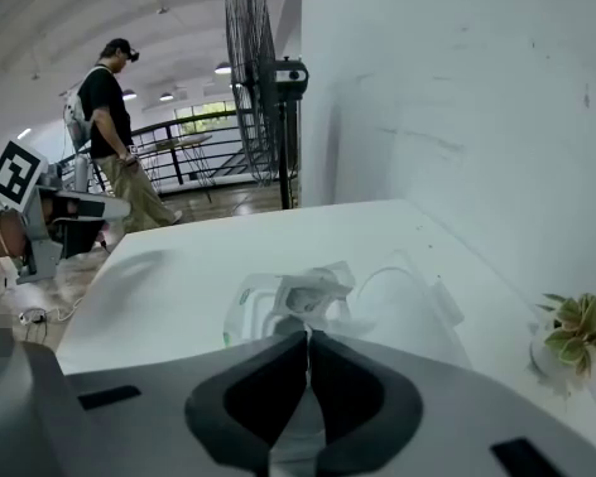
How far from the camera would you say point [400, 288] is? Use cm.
~19.4 centimetres
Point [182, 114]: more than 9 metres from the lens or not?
no
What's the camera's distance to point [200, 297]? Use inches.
~7.9 inches
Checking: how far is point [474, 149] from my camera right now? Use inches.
~7.8 inches
